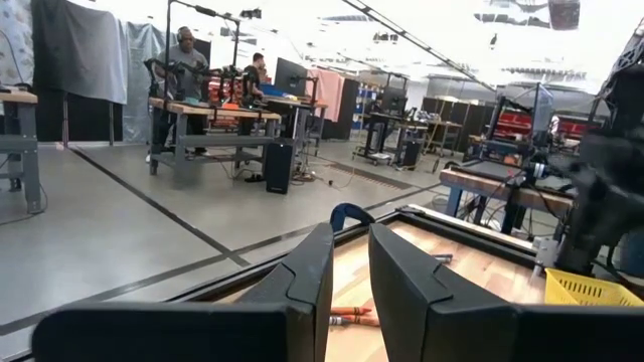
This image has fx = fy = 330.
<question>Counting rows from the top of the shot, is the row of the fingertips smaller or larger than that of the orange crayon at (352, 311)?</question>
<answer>The row number is smaller for the fingertips.</answer>
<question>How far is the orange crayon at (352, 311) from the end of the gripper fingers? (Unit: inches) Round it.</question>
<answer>Distance is 14 in.</answer>
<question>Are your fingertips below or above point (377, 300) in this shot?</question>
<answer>The fingertips appear above point (377, 300) in the shot.</answer>
